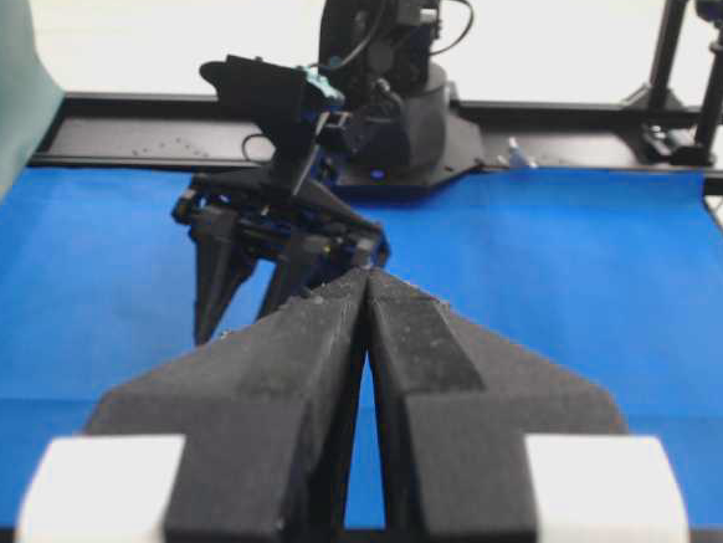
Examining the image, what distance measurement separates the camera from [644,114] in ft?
2.774

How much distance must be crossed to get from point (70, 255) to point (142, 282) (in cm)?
7.3

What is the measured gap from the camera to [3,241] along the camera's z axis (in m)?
0.641

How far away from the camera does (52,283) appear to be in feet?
1.960

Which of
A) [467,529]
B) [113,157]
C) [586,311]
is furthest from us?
[113,157]

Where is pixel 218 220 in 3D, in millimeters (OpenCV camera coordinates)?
(-82, -29, 451)

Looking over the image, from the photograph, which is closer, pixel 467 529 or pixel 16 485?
pixel 467 529

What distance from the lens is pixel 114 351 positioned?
538 millimetres

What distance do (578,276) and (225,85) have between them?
0.321 metres

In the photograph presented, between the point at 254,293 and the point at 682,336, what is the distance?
1.035 feet

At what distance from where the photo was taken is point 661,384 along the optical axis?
528 millimetres

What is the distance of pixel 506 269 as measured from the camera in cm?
62.6

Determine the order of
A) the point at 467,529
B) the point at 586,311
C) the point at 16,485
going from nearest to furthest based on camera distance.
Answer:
1. the point at 467,529
2. the point at 16,485
3. the point at 586,311

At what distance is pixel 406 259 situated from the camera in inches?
24.93

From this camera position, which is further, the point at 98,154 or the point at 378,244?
the point at 98,154

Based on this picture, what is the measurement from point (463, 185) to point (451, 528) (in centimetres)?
69.4

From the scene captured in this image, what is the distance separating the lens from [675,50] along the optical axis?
83.8 centimetres

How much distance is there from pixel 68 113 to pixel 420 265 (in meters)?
0.445

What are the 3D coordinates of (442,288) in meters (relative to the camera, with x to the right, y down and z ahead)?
(0.062, 0.013, 0.604)

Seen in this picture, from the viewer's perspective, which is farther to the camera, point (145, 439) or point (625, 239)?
point (625, 239)

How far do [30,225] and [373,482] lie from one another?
387mm

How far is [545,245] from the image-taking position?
0.655 meters

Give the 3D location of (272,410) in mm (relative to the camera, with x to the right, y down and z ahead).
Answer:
(-7, 10, 60)
